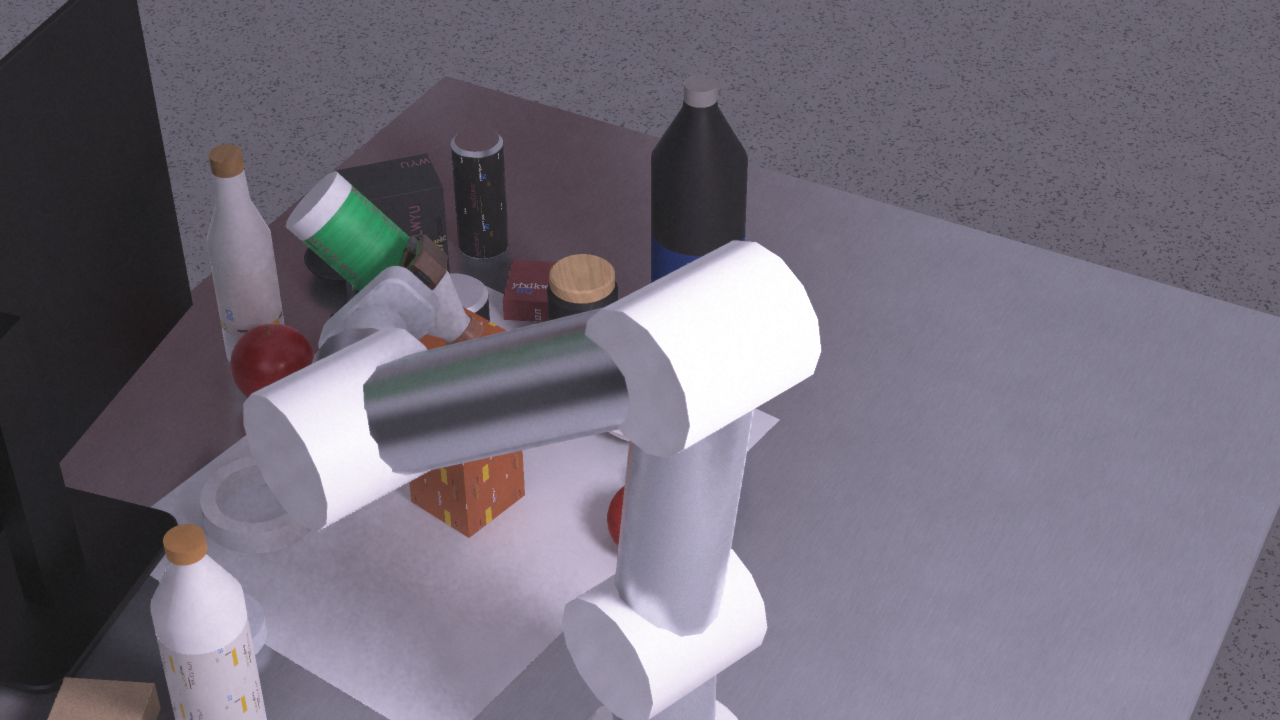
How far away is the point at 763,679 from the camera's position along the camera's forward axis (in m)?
1.615

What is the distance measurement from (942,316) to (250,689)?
819 millimetres

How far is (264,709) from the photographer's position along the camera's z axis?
1.563 meters

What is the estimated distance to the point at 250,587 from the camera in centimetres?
169.8

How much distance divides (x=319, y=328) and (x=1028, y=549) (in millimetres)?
732

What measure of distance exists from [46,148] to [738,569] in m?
0.646

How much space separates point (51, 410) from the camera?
65.15 inches

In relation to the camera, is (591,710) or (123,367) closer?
(591,710)

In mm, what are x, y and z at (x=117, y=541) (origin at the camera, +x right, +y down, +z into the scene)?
(-456, 158, 1728)

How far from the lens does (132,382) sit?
191.3 centimetres

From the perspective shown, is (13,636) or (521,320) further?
(521,320)

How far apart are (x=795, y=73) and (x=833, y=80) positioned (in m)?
0.077

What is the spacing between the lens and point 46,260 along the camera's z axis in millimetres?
1602

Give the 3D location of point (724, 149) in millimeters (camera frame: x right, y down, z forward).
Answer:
(75, -187, 1759)

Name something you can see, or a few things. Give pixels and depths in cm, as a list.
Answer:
- can (480, 193): 200.9 cm

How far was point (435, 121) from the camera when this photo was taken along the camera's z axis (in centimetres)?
227.6

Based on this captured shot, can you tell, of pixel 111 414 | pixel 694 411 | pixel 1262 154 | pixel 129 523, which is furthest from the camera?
pixel 1262 154

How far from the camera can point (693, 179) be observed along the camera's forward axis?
1.757m
